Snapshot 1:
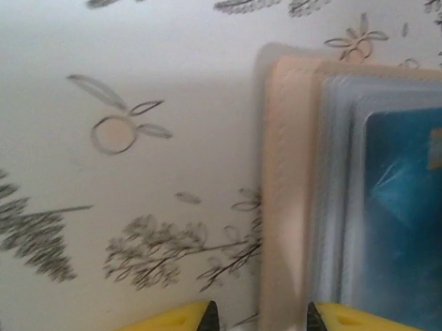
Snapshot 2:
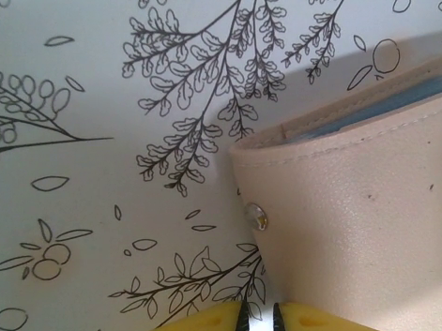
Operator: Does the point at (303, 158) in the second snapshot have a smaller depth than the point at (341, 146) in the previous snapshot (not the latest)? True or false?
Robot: true
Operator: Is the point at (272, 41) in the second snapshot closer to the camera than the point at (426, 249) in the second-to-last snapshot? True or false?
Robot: true
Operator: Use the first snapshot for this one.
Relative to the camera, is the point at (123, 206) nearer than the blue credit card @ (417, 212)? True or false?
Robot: true
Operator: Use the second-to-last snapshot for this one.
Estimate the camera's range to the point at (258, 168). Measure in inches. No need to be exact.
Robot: approx. 4 inches
